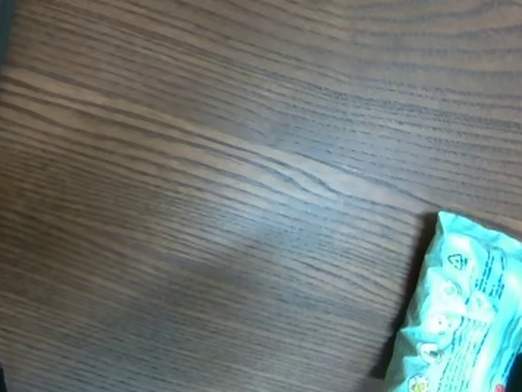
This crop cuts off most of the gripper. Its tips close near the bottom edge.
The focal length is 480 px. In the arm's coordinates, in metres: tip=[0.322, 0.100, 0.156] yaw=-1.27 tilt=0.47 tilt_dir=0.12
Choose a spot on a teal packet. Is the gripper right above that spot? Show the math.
Teal packet: at (489, 297)
Going straight down, the gripper lands at: (218, 275)
Error right in the picture ≈ 0.141 m
Error up in the picture ≈ -0.007 m
Picture right, in the arm's axes = (cos(yaw), sin(yaw)) = (cos(-1.27), sin(-1.27)) = (0.296, -0.955)
Picture up, in the arm's axes = (-sin(yaw), cos(yaw)) = (0.955, 0.296)
Move = error right × picture right + error up × picture up = 0.141 × (0.296, -0.955) + (-0.007) × (0.955, 0.296) = (0.035, -0.137) m
Target = tip + move = (0.322, 0.100) + (0.035, -0.137) = (0.357, -0.037) m
Distance to move = √(0.035² + (-0.137)²) = 0.141 m
Lined up (within 0.02 m)? 0.141 ≥ 0.02, so no
